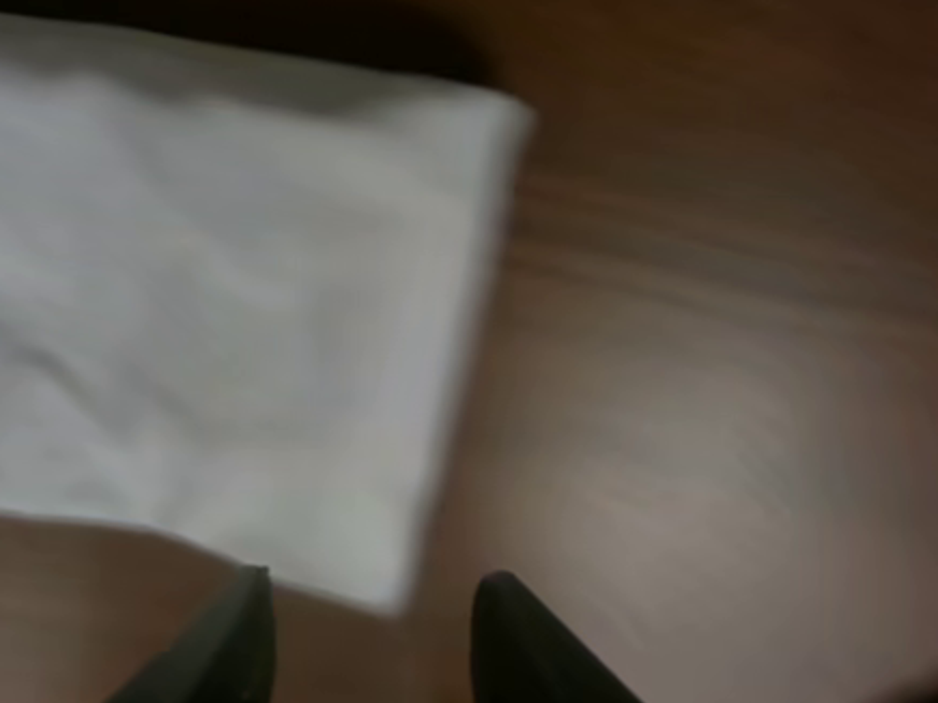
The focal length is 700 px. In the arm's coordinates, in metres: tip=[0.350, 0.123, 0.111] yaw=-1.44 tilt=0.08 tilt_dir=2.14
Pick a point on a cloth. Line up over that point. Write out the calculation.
Cloth: pixel (91, 252)
Going straight down, the gripper lands at: (403, 283)
Gap right in the picture: about -0.093 m
Gap up in the picture: about 0.006 m
Picture right, in the arm's axes = (cos(yaw), sin(yaw)) = (cos(-1.44), sin(-1.44)) = (0.130, -0.991)
Picture up, in the arm's axes = (-sin(yaw), cos(yaw)) = (0.991, 0.130)
Move = gap right * picture right + gap up * picture up = -0.093 * (0.130, -0.991) + 0.006 * (0.991, 0.130) = (-0.006, 0.093) m
Goal = tip + move = (0.350, 0.123) + (-0.006, 0.093) = (0.344, 0.216) m
Distance to move = sqrt((-0.006)^2 + 0.093^2) = 0.093 m
Lined up already (within 0.02 m)? 0.093 >= 0.02, so no
